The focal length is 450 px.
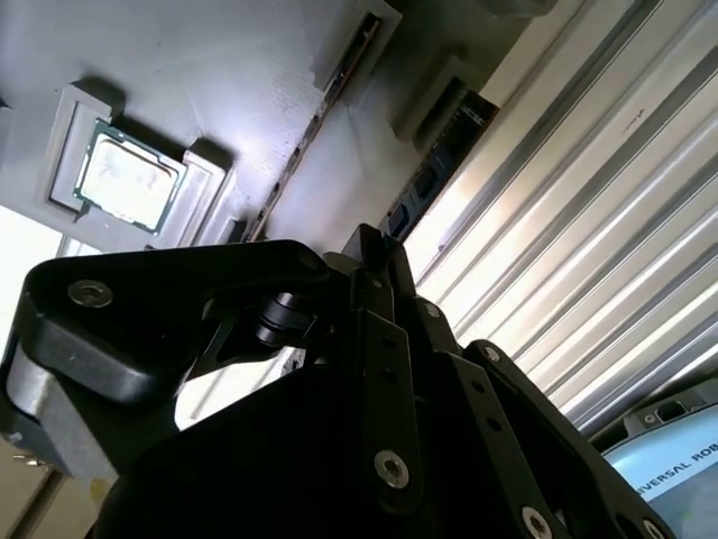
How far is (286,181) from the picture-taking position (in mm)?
194

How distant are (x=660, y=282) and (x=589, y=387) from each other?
7.9 cm

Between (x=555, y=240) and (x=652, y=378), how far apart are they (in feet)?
0.416

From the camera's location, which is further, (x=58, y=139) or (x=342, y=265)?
(x=58, y=139)

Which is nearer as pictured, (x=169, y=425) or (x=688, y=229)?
(x=169, y=425)

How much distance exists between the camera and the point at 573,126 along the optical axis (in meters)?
0.193

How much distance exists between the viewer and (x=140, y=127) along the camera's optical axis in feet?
0.594

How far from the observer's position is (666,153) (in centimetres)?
20.0

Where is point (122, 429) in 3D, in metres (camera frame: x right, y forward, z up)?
(-0.036, 0.066, -0.024)

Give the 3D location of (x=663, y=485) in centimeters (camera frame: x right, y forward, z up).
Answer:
(18.5, 26.6, -13.1)

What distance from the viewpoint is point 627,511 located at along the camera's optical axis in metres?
0.076

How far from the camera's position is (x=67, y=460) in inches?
2.69

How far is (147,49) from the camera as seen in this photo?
0.167m

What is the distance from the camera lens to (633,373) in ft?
0.881

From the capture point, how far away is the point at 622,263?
0.229 m

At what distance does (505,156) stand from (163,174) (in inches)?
5.81

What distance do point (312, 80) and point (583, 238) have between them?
0.496 feet

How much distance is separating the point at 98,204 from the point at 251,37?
95mm

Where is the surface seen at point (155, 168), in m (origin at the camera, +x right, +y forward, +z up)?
(-0.082, 0.178, 0.040)

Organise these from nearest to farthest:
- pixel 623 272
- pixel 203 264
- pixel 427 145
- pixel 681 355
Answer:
pixel 203 264 < pixel 427 145 < pixel 623 272 < pixel 681 355

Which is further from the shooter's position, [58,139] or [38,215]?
[38,215]

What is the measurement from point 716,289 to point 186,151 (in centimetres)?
27.6

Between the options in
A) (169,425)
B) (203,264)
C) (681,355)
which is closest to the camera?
(169,425)
